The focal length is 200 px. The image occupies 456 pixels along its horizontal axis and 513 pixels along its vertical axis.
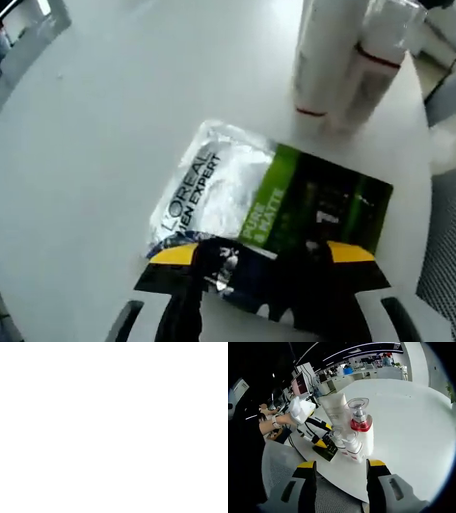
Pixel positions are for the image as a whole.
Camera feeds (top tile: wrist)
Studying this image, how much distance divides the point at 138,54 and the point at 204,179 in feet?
0.72

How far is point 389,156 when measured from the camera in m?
0.13

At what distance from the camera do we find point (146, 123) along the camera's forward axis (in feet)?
0.57

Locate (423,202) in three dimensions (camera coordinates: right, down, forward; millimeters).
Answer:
(160, 30, 110)

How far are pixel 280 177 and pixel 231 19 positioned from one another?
0.25 m

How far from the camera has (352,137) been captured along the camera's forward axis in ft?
0.47

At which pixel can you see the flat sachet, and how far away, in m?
[274, 206], 0.125 m

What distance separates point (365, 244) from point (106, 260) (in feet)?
0.62

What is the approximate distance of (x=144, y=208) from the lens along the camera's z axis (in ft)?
0.47

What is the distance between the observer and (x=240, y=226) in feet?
0.41

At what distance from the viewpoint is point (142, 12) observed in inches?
12.61

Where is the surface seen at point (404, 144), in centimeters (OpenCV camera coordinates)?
(15.7, -2.1, 13.2)

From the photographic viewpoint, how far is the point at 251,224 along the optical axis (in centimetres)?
12.3

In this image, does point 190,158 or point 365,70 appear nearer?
point 365,70

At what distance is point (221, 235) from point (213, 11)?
0.34 metres

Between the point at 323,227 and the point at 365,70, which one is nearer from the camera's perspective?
the point at 365,70

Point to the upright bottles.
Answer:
(341, 28)

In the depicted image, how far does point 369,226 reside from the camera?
109 millimetres

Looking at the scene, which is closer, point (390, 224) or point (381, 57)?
point (381, 57)
